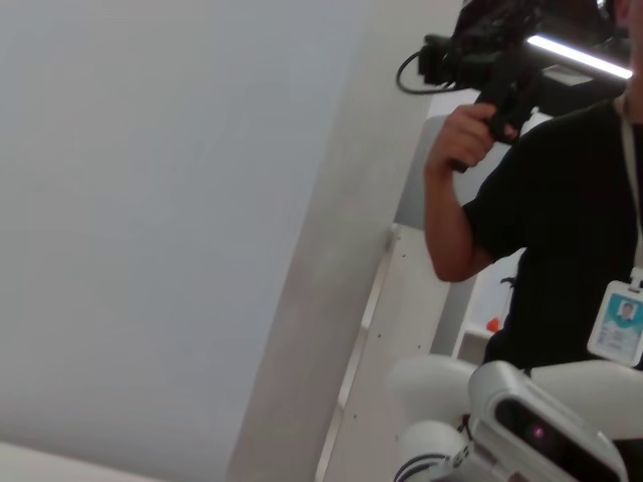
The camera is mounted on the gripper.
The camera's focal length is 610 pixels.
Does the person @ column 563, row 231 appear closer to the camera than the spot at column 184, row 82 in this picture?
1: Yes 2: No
2
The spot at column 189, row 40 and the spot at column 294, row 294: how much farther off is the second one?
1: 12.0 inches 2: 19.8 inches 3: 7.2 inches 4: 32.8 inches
4
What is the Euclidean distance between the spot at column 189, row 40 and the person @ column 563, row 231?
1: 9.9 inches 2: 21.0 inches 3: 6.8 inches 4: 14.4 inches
2
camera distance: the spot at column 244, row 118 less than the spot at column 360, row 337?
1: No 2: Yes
2
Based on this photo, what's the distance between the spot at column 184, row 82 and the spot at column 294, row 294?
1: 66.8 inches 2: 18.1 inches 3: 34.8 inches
3
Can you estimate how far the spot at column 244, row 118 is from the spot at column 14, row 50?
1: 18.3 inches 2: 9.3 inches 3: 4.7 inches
2
